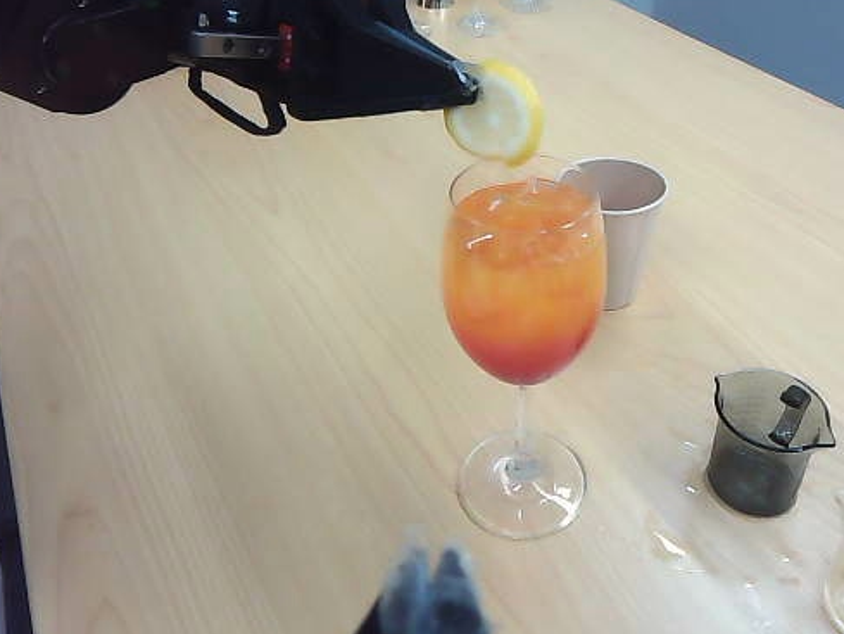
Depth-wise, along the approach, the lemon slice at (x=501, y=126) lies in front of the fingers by 26.5 cm.
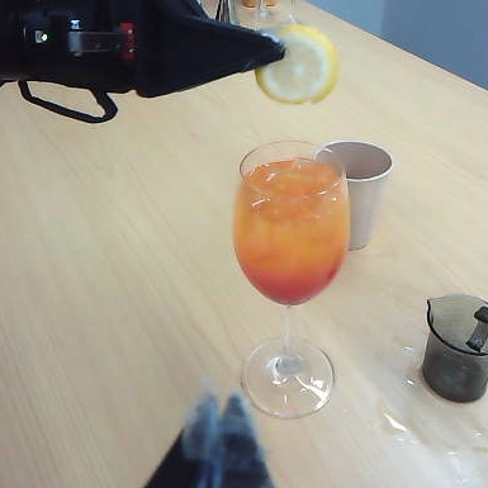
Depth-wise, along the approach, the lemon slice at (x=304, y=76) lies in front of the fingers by 25.3 cm.
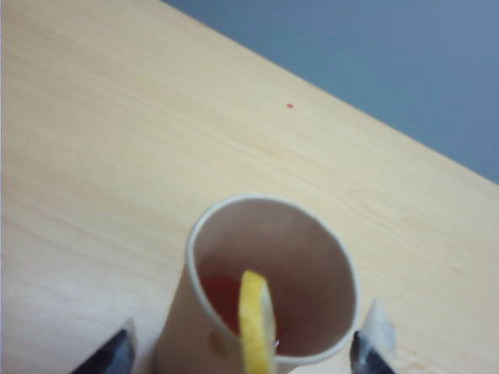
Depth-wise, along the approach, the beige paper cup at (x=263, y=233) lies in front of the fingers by 8.6 cm.
